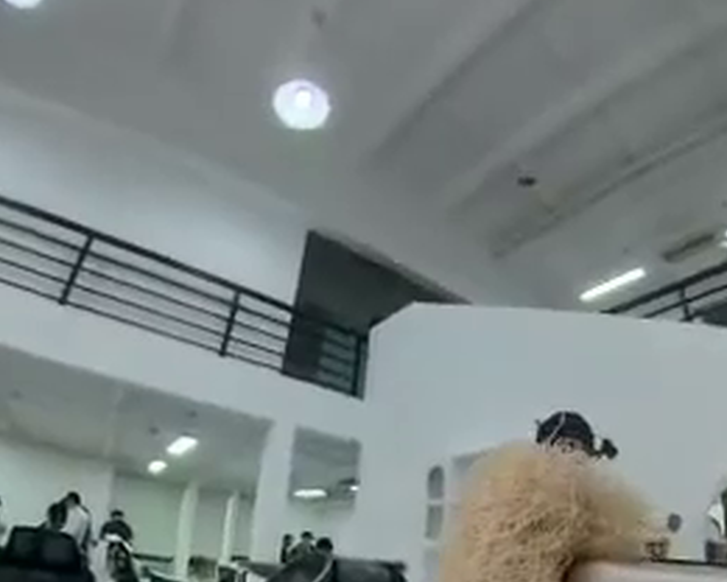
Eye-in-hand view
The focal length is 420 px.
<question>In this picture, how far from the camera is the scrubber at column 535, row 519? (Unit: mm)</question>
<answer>114 mm</answer>
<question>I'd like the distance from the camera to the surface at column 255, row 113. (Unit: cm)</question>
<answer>529.1 cm</answer>
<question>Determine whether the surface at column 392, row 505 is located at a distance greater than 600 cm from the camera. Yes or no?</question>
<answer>No</answer>
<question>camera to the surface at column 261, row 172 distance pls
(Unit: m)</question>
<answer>4.974 m</answer>
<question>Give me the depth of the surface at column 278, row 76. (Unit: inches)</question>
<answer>193.3 in</answer>
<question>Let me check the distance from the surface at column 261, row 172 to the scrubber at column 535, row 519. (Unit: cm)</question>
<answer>522.6 cm</answer>
